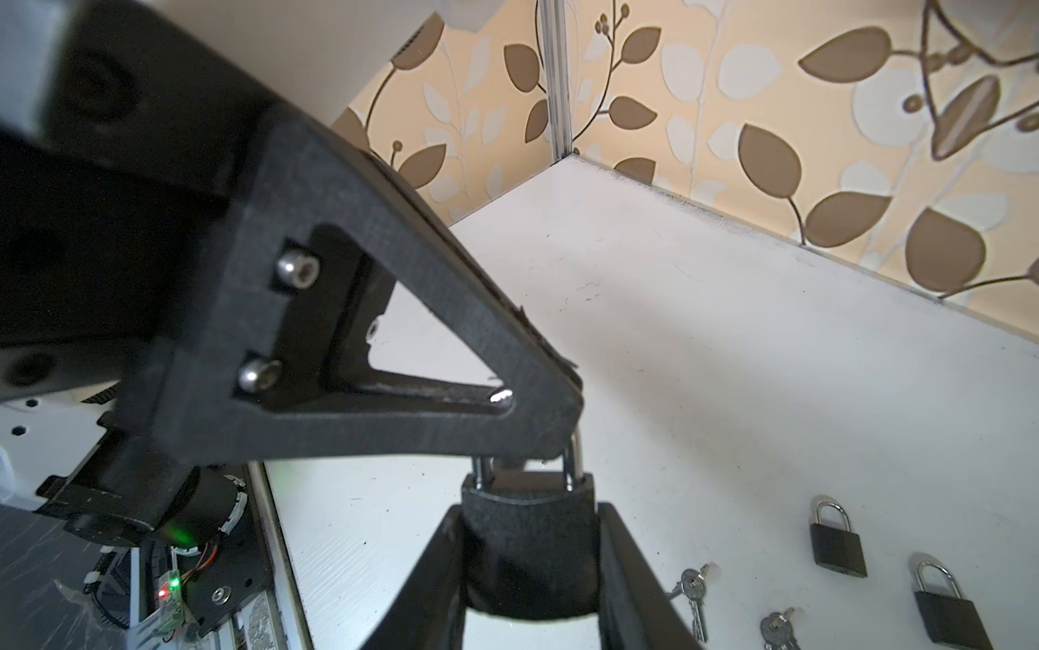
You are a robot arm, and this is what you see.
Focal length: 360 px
> Want the padlock at (835, 545) closer to the image centre? Push it from which side, left or right?
right
> If arms enter from the left and right edges of the photo and the nearer arm always does the grasp, should the left arm take the padlock at (835, 545)?
no
